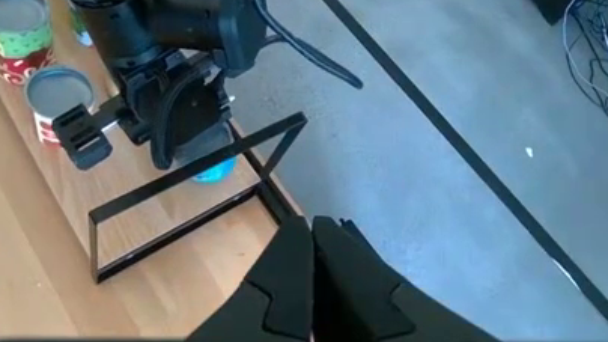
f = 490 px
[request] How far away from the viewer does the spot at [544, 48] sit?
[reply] approx. 2.56 meters
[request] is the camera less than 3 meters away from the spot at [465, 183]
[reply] yep
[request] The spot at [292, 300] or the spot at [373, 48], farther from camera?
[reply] the spot at [373, 48]
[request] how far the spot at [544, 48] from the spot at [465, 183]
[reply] approx. 1.08 meters
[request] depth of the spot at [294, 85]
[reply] approx. 1.87 meters
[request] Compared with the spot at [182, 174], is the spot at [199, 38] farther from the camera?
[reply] nope
